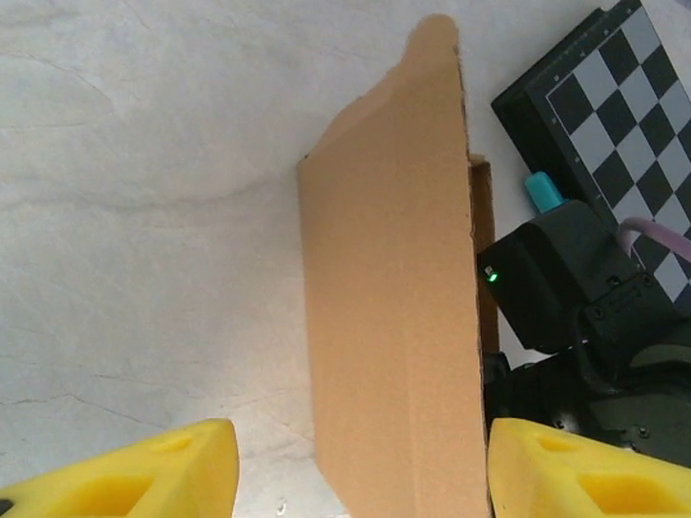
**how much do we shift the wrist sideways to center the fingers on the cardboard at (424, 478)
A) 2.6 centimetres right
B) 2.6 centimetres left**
A

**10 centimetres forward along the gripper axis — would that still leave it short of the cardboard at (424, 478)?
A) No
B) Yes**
A

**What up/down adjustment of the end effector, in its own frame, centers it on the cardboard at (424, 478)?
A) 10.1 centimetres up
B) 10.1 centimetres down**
B

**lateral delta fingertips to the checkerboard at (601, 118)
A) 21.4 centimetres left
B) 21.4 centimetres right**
B

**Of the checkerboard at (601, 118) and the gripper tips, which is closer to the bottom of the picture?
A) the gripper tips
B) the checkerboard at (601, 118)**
A

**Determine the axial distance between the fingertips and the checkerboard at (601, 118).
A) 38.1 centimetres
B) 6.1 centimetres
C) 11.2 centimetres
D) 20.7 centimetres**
A

